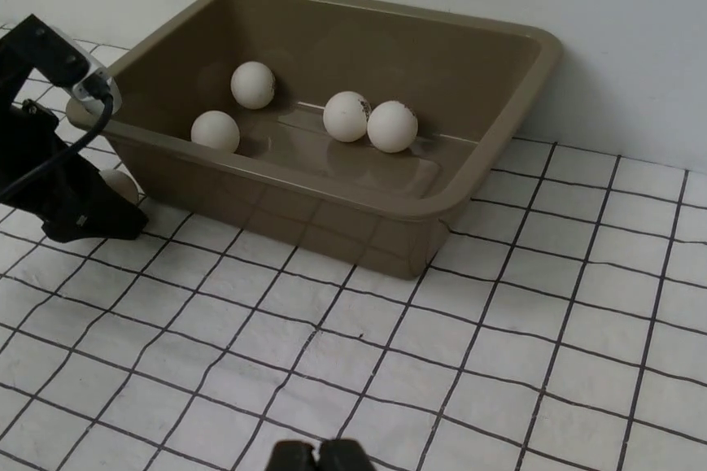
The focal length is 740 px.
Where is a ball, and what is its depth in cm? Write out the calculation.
Position in the image: (392, 131)
Endpoints: (373, 112), (411, 143)
Apparent size = √((411 − 373)² + (143 − 112)²) = 49 px
True size ≈ 4.0 cm
Distance = focal length × true size / apparent size = 740 × 4.0 / 49 = 60.4 cm
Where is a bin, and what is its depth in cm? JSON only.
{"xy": [356, 202], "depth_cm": 44.2}
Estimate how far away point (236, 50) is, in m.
0.68
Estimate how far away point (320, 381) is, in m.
0.46
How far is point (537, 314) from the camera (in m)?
0.48
